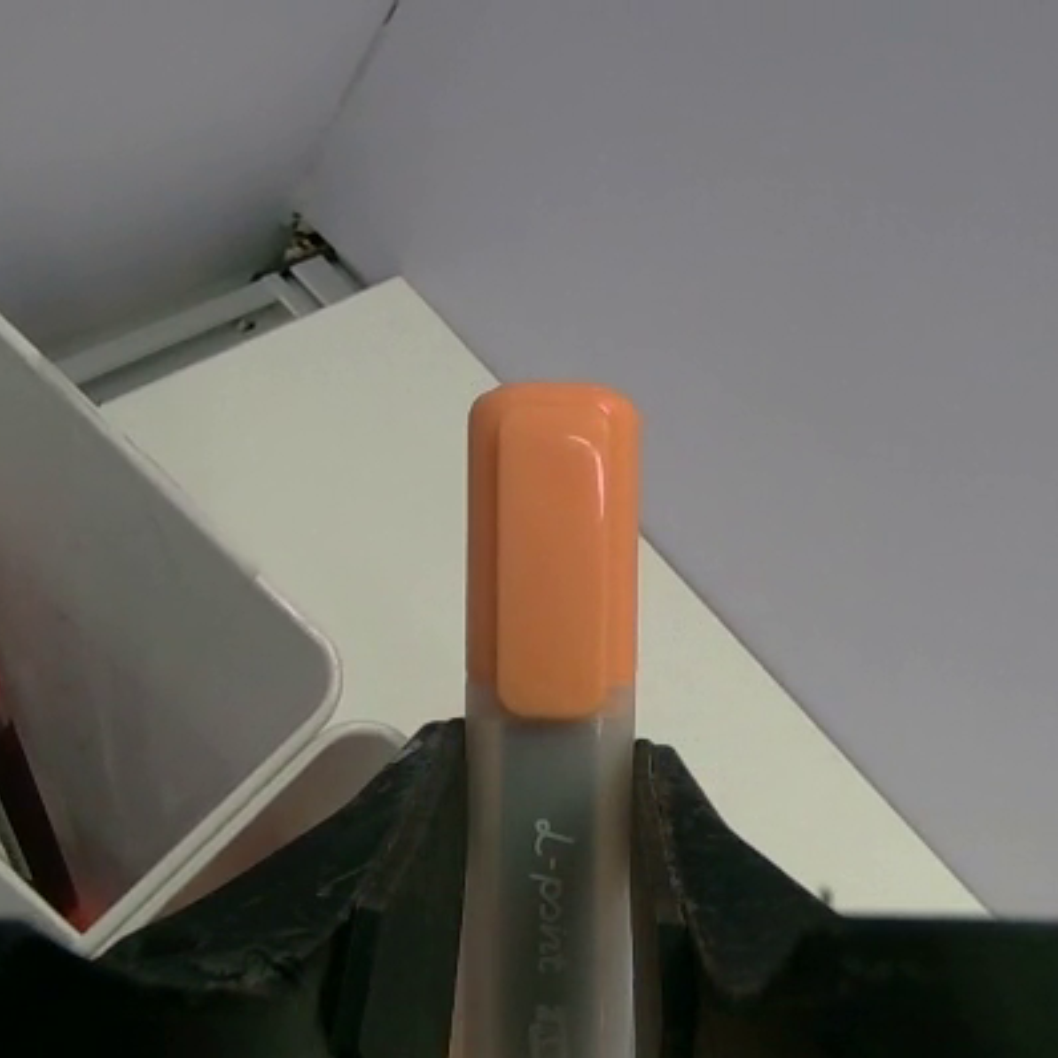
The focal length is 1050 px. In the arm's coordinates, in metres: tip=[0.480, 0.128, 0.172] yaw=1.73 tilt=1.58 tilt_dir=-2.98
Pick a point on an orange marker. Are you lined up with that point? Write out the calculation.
Orange marker: at (551, 538)
Going straight down, the gripper lands at: (547, 764)
Error right in the picture ~ -0.019 m
Error up in the picture ~ 0.011 m
Picture right, in the arm's axes = (cos(yaw), sin(yaw)) = (cos(1.73), sin(1.73)) = (-0.159, 0.987)
Picture up, in the arm's axes = (-sin(yaw), cos(yaw)) = (-0.987, -0.159)
Move = error right * picture right + error up * picture up = -0.019 * (-0.159, 0.987) + 0.011 * (-0.987, -0.159) = (-0.008, -0.021) m
Goal = tip + move = (0.480, 0.128) + (-0.008, -0.021) = (0.472, 0.107) m
Length of the move = sqrt((-0.008)**2 + (-0.021)**2) = 0.022 m
Lined up (within 0.02 m)? 0.022 >= 0.02, so no
